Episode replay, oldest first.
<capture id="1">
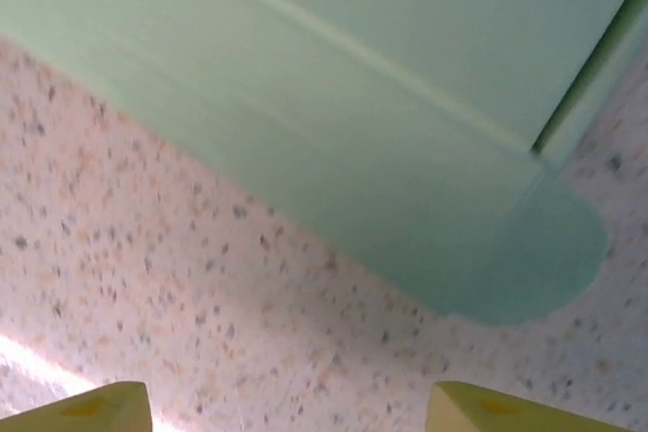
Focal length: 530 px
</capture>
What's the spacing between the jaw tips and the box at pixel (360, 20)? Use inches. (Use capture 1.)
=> 3 inches.
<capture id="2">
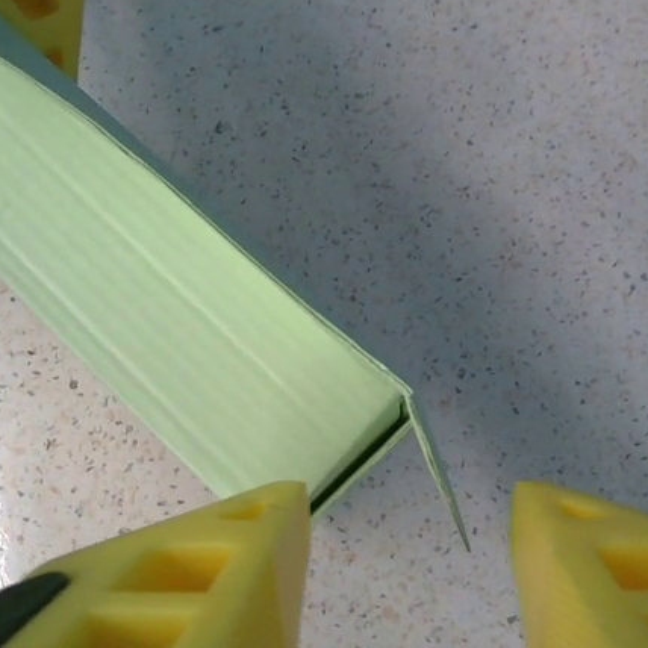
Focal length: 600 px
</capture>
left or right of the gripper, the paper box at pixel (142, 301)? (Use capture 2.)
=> Left.
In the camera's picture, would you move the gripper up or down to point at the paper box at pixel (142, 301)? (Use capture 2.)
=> Up.
